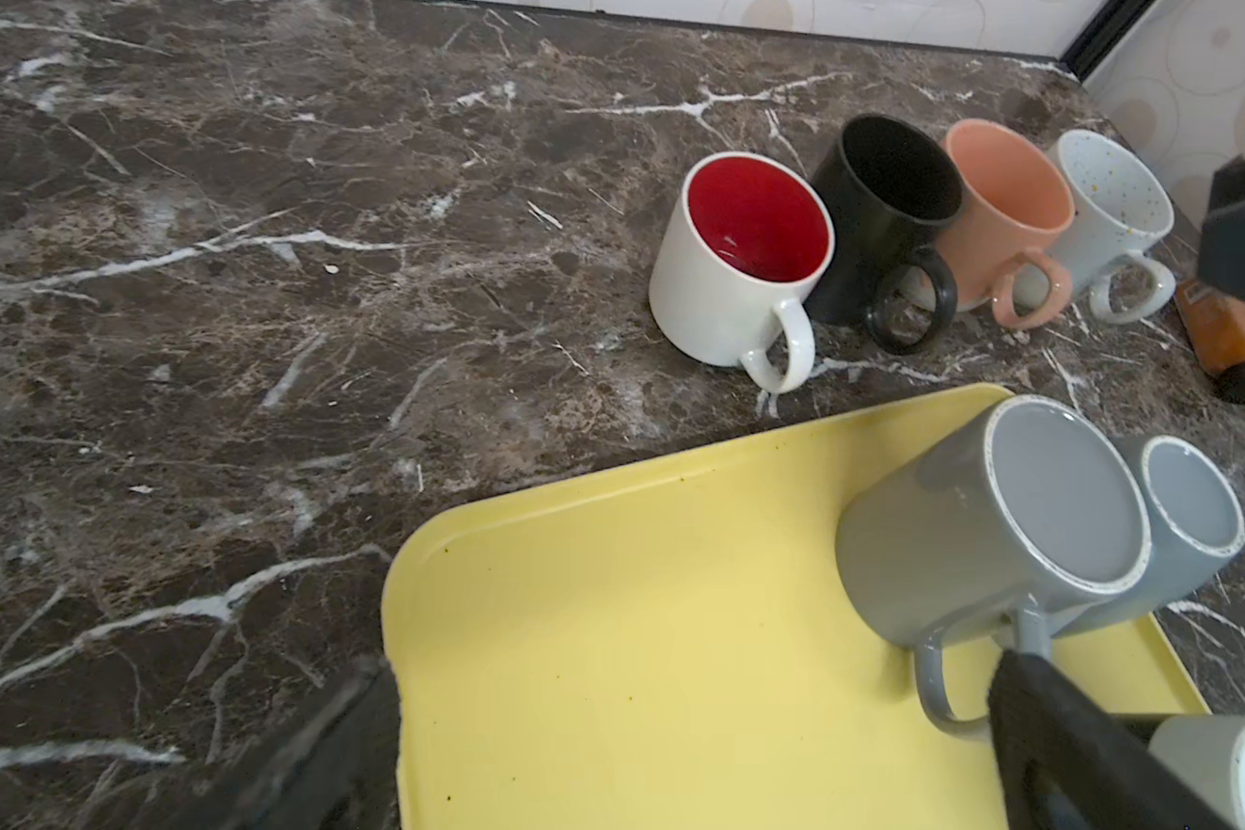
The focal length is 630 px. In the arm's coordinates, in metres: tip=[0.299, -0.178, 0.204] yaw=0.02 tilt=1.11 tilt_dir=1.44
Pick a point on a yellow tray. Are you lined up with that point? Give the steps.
Yellow tray: at (664, 732)
Where the gripper would land, going straight down: (548, 776)
Error right in the image ≈ 0.046 m
Error up in the image ≈ 0.014 m
Image right, in the arm's axes = (cos(yaw), sin(yaw)) = (cos(0.02), sin(0.02)) = (1.000, 0.020)
Image up, in the arm's axes = (-sin(yaw), cos(yaw)) = (-0.020, 1.000)
Move = error right × image right + error up × image up = 0.046 × (1.000, 0.020) + 0.014 × (-0.020, 1.000) = (0.046, 0.015) m
Target = tip + move = (0.299, -0.178) + (0.046, 0.015) = (0.345, -0.163) m
Distance to move = √(0.046² + 0.015²) = 0.048 m
Lined up (within 0.02 m)? 0.048 ≥ 0.02, so no
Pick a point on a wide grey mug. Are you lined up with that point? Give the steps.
Wide grey mug: at (1002, 533)
Where the gripper would land, going straight down: (548, 776)
Error right in the image ≈ 0.143 m
Error up in the image ≈ 0.064 m
Image right, in the arm's axes = (cos(yaw), sin(yaw)) = (cos(0.02), sin(0.02)) = (1.000, 0.020)
Image up, in the arm's axes = (-sin(yaw), cos(yaw)) = (-0.020, 1.000)
Move = error right × image right + error up × image up = 0.143 × (1.000, 0.020) + 0.064 × (-0.020, 1.000) = (0.142, 0.067) m
Target = tip + move = (0.299, -0.178) + (0.142, 0.067) = (0.441, -0.111) m
Distance to move = √(0.142² + 0.067²) = 0.157 m
Lined up (within 0.02 m)? 0.157 ≥ 0.02, so no
